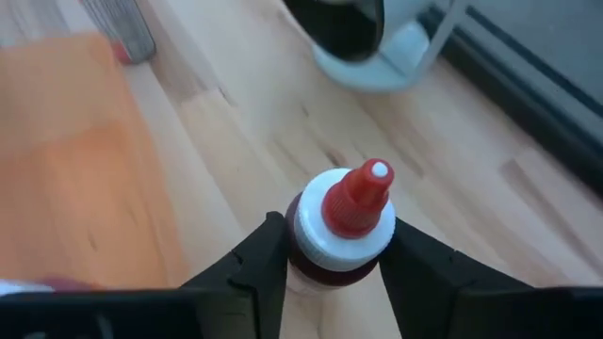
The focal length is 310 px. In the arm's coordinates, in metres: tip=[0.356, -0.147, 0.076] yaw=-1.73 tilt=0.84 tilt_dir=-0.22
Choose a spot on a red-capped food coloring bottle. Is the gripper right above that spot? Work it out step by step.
Red-capped food coloring bottle: pixel (341, 221)
Where the gripper would land: (332, 223)
Offset right in the image: about -0.002 m
Offset up in the image: about -0.008 m
Image right, in the arm's axes = (cos(yaw), sin(yaw)) = (cos(-1.73), sin(-1.73)) = (-0.159, -0.987)
Image up, in the arm's axes = (-sin(yaw), cos(yaw)) = (0.987, -0.159)
Move = offset right * image right + offset up * image up = -0.002 * (-0.159, -0.987) + (-0.008) * (0.987, -0.159) = (-0.008, 0.003) m
New position = tip + move = (0.356, -0.147) + (-0.008, 0.003) = (0.348, -0.144) m
Length of the move = sqrt((-0.008)^2 + 0.003^2) = 0.009 m
Lined up (within 0.02 m)? 0.009 < 0.02, so yes
